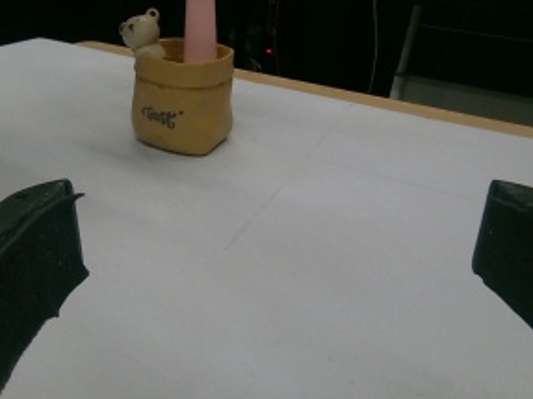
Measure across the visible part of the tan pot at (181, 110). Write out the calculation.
Real size ≈ 7.5 cm
Edge pixels: (134, 95), (229, 98)
Size in pixels = √((229 - 134)² + (98 - 95)²) = 95 px
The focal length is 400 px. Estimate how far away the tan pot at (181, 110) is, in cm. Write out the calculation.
Depth = focal length × real size / size in pixels = 400 × 7.5 / 95 = 31.6 cm
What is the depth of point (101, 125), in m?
0.373
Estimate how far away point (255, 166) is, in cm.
32.1
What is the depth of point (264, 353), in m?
0.177
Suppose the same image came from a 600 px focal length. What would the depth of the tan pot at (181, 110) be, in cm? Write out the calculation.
Depth = focal length × real size / size in pixels = 600 × 7.5 / 95 = 47.4 cm
